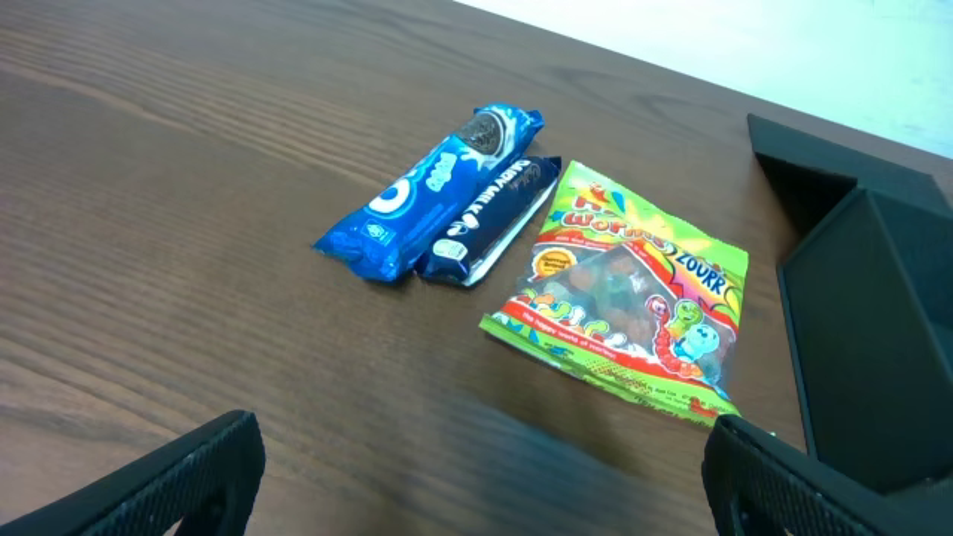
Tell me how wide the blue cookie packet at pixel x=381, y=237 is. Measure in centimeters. roughly 3.7 centimetres
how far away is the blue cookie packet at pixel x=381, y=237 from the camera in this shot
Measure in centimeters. roughly 24.7 centimetres
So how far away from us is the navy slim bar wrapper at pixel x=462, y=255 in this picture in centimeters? roughly 26.4 centimetres
